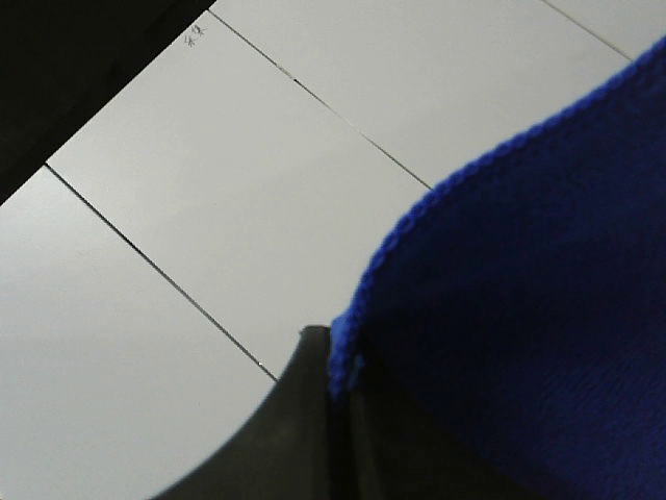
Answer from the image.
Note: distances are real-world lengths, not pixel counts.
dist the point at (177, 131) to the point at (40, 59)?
117.3 cm
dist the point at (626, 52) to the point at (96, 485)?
106.2 cm
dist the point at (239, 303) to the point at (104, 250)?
22.7 cm
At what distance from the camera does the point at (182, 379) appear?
77.3 cm
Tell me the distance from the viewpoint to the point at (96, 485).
74.0 cm
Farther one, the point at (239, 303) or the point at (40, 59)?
the point at (40, 59)
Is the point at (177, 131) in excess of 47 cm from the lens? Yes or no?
yes
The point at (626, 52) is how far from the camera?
85.9 cm
